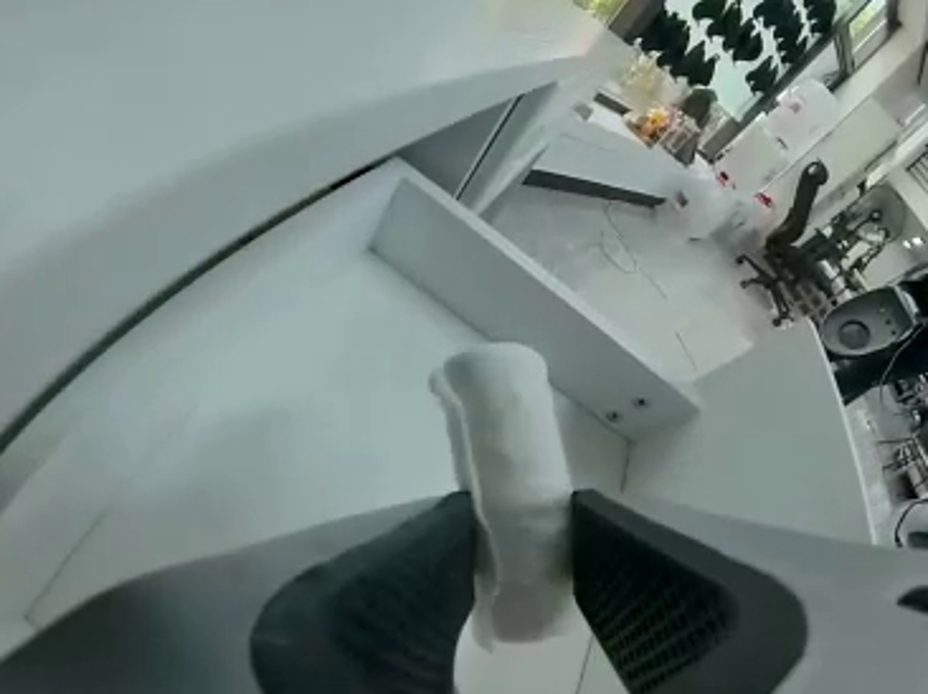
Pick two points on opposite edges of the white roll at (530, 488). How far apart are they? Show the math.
Physical size ≈ 2.9 cm
Opposite edges: (472, 498), (572, 481)
Size in the image = sqrt((572 - 472)^2 + (498 - 481)^2) = 101 px
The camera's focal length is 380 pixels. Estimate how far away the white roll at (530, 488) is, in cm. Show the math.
Distance from the camera = focal length * physical size / size in the image = 380 * 2.9 / 101 = 10.9 cm
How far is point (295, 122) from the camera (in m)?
0.043
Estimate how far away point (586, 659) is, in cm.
20.2
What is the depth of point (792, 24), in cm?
183.6
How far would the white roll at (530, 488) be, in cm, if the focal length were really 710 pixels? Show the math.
Distance from the camera = focal length * physical size / size in the image = 710 * 2.9 / 101 = 20.4 cm
